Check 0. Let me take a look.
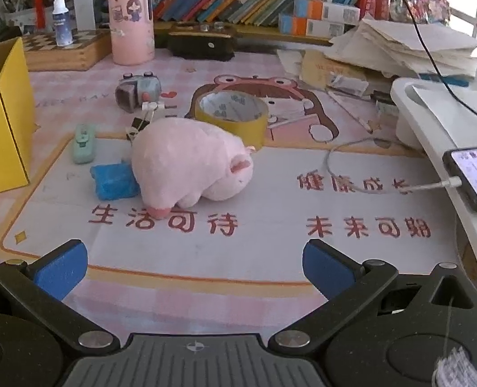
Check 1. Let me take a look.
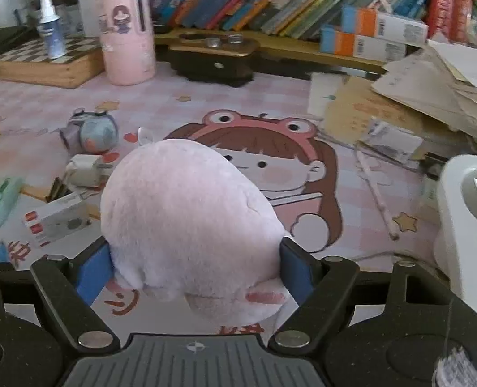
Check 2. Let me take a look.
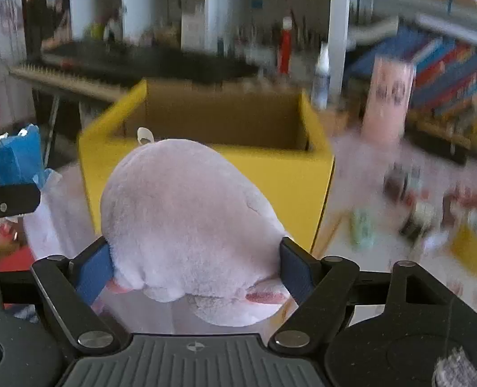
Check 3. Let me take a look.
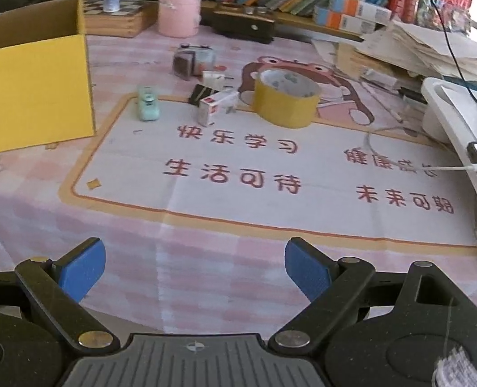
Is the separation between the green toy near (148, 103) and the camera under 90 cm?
Yep.

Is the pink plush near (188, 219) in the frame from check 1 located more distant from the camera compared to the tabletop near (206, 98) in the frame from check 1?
Nope.

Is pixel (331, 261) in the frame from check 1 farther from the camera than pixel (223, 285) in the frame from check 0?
Nope.

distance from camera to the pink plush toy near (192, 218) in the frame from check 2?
12.1 cm.

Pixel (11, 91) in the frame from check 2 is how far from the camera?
200.2 cm.

